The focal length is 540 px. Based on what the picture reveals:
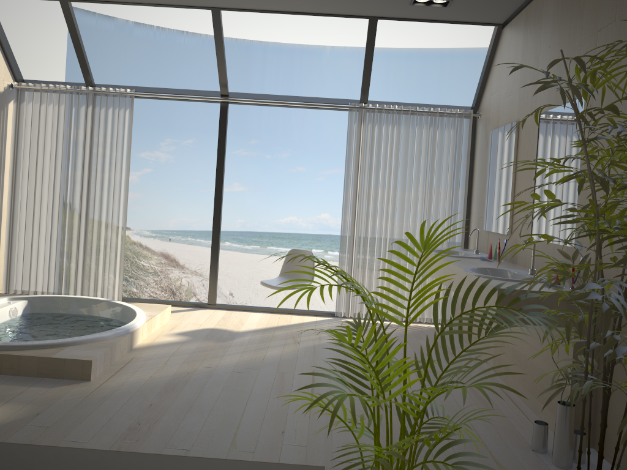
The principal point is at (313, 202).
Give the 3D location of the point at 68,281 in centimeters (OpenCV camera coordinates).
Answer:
(-239, 77, 528)

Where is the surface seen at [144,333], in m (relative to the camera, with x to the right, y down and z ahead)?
(-1.29, 1.01, 4.15)

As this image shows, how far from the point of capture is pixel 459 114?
5.18 metres

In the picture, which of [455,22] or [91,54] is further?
[91,54]

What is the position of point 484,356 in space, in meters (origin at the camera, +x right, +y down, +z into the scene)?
(1.31, 1.18, 4.15)

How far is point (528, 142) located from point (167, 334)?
312cm

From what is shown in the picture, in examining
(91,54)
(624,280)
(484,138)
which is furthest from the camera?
(91,54)

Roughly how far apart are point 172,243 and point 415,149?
1115 centimetres

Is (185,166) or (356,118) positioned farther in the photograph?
(185,166)

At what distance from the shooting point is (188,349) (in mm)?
3960

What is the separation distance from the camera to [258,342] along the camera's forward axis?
4273 millimetres

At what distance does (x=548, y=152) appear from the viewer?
3.54 metres

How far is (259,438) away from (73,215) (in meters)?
3.53

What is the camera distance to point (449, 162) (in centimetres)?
520

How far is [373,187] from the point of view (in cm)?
526

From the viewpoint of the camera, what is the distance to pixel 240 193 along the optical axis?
1554cm

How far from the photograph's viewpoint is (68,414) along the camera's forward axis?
274cm

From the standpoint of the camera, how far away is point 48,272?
533cm

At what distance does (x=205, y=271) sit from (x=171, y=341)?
11472mm

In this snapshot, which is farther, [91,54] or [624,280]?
[91,54]

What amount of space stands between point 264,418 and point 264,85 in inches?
534

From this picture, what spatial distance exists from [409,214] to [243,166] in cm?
1080

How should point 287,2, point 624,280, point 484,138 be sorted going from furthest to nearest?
point 484,138 > point 287,2 > point 624,280
